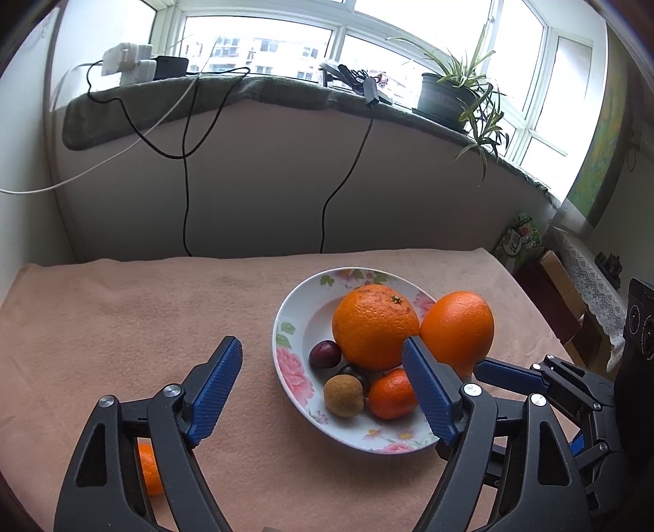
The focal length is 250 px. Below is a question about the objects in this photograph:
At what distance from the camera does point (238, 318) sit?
0.718ft

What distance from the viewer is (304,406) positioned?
144 mm

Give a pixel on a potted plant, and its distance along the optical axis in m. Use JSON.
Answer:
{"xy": [450, 95], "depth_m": 0.381}

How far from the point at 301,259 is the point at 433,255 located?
0.216 m

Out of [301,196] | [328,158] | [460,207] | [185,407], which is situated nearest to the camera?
[185,407]

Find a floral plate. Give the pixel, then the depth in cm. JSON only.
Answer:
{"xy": [293, 319], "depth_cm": 20.2}

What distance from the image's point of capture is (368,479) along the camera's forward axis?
0.440 ft

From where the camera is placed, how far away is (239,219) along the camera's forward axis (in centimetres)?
38.6

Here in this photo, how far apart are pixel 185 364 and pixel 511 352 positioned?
1.232 ft

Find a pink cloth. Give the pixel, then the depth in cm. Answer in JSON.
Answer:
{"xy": [144, 319], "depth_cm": 18.7}

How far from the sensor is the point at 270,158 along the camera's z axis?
33.8 centimetres

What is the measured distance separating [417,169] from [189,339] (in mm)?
462

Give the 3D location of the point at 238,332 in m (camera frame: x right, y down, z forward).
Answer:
(-0.073, 0.053, 0.207)

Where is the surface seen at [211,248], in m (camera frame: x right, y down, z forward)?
(-0.191, -0.042, 0.404)

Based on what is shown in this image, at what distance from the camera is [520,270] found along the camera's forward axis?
0.687 meters

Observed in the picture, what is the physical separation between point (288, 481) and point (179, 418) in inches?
4.63

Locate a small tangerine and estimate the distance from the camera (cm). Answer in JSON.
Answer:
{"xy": [390, 394], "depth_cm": 15.5}

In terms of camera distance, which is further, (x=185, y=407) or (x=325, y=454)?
(x=325, y=454)

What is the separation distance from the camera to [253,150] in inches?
12.64

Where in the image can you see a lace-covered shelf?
[588, 286]

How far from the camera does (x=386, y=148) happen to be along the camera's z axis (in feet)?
1.260

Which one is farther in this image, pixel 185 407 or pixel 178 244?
pixel 178 244

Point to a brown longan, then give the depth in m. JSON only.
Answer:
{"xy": [343, 394], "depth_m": 0.146}
